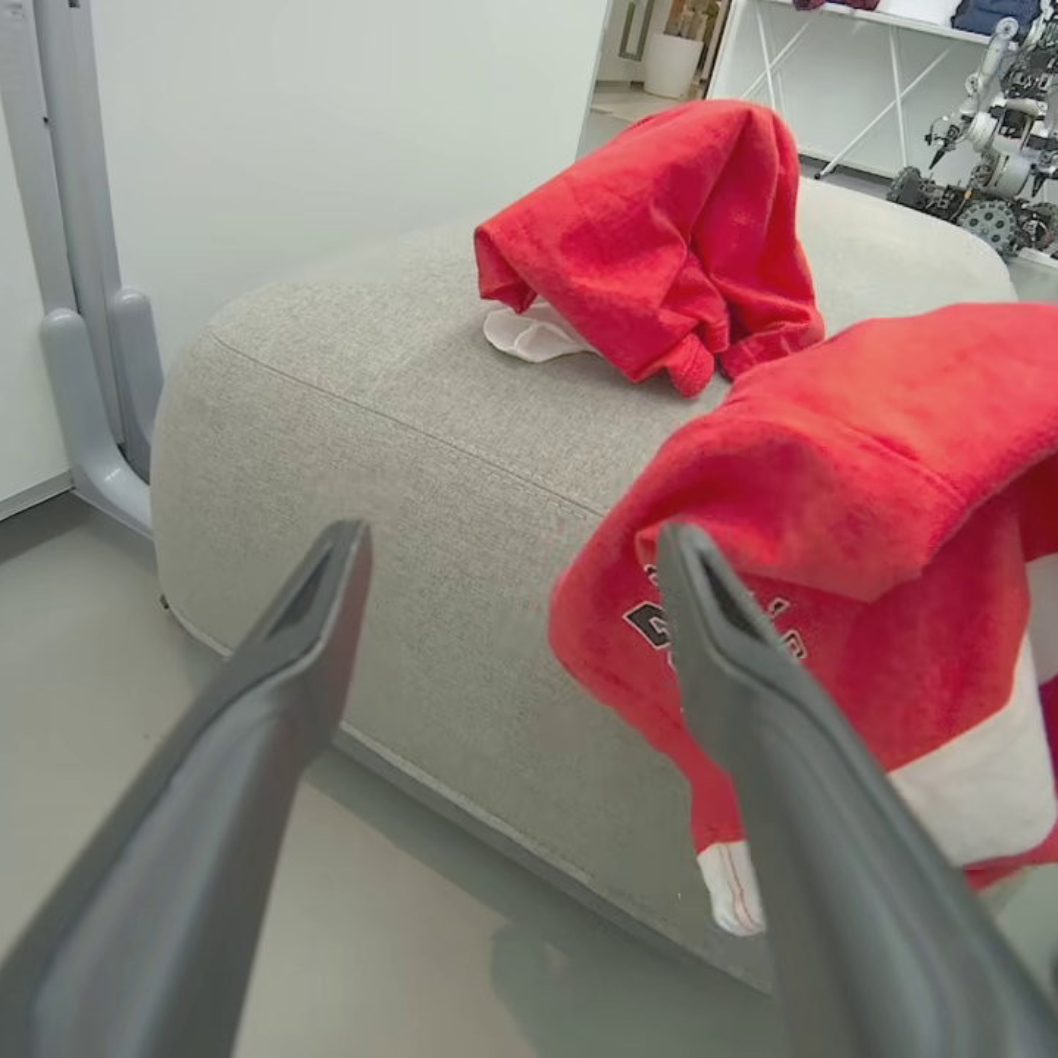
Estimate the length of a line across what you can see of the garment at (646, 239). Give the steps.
Real span ≈ 12.8 cm
Edges: (606, 145), (707, 381)
Apparent span = √((707 − 606)² + (381 − 145)²) = 257 px
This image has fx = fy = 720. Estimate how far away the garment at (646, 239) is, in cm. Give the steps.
Depth = focal length × real span / apparent span = 720 × 12.8 / 257 = 35.9 cm
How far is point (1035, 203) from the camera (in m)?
2.853
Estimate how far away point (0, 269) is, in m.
0.557
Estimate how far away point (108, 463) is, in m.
0.686
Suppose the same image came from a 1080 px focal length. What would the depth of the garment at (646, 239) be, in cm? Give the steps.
Depth = focal length × real span / apparent span = 1080 × 12.8 / 257 = 53.8 cm
